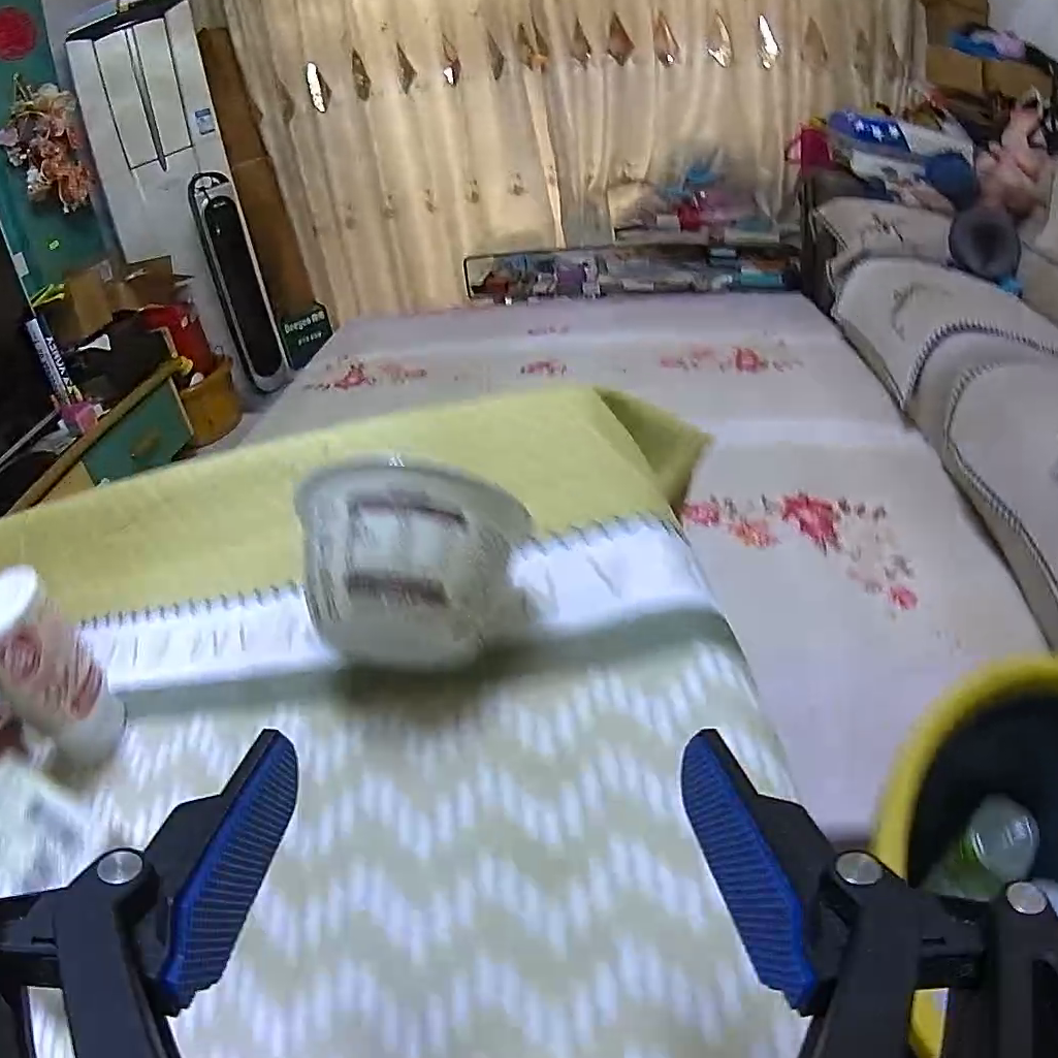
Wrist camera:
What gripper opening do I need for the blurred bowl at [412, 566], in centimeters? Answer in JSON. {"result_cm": 7.4}
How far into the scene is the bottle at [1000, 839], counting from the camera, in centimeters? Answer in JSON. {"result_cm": 24.9}
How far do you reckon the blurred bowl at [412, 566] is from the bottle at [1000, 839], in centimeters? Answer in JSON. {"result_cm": 35.3}
